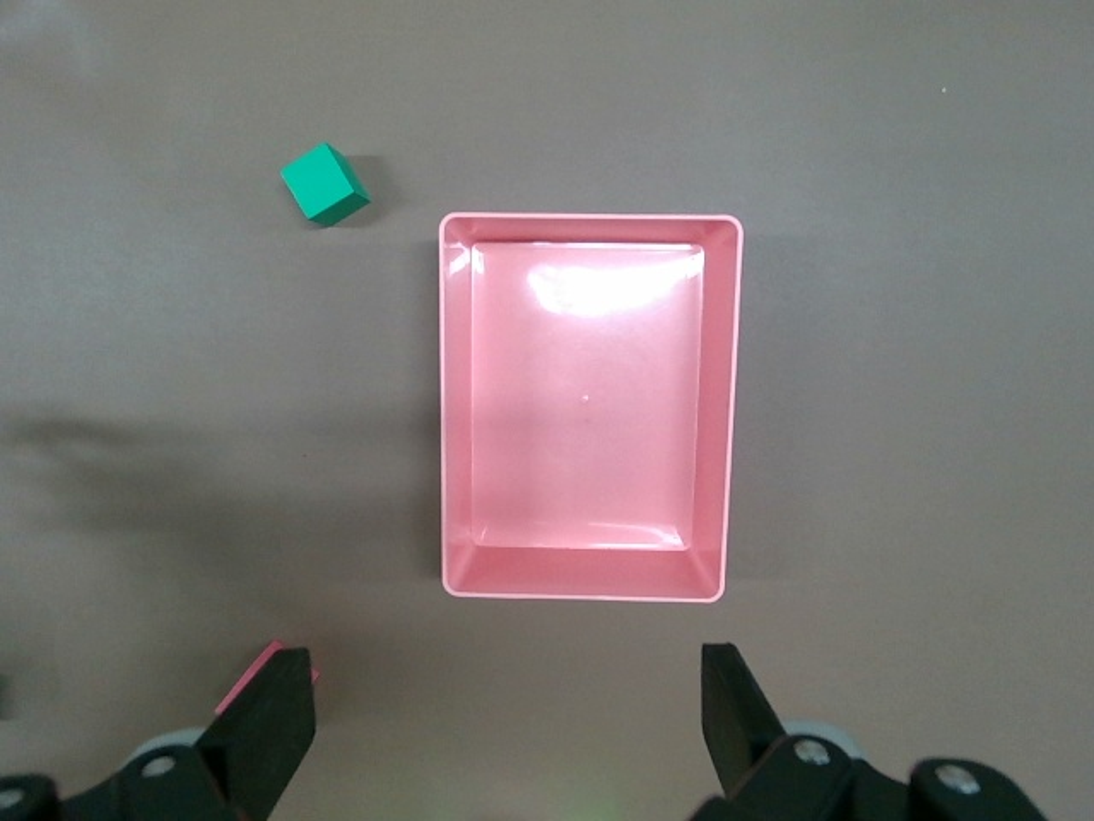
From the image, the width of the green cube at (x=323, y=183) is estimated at 5.5 centimetres.
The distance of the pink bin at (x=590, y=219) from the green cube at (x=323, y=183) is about 23.3 centimetres.
